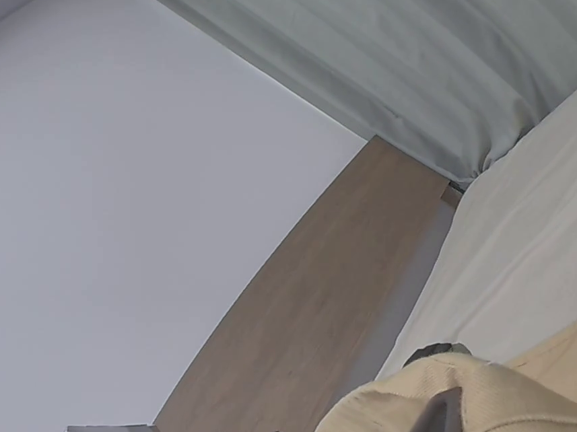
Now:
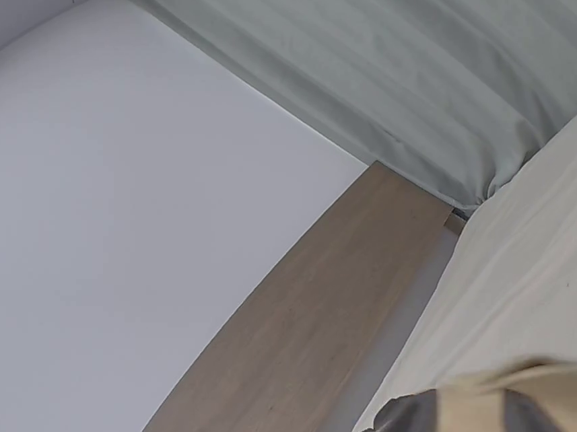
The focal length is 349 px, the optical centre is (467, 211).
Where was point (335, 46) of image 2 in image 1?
[339, 25]
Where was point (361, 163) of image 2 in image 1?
[360, 138]
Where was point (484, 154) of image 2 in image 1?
[481, 129]
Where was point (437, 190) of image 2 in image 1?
[434, 164]
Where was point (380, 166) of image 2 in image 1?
[380, 141]
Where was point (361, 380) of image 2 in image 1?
[373, 342]
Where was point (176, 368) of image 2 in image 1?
[194, 340]
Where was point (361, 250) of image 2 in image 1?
[366, 221]
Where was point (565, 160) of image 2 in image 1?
[564, 136]
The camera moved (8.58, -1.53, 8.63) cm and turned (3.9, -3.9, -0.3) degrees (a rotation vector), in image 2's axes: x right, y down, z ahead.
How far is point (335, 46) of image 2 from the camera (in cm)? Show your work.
Match in image 1: (339, 25)
Lens distortion: too large to triangulate
Depth by eye ≈ 115.3 cm
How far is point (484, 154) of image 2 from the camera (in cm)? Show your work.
Match in image 1: (481, 129)
Lens distortion: small
With the camera's turn undone = (481, 129) rotated by (-3.9, 3.9, 0.3) degrees = (505, 154)
Parallax in x = 505 - 484 = 21 px
Pixels from centre = 505 - 467 = 38 px
Depth = (focal length · move right - pixels from centre · move ahead) / parallax = (349 · 8.58 - 38 · 8.63) / 21 = (2994.42 - 327.94) / 21 = 2666.48 / 21 = 127.0 cm
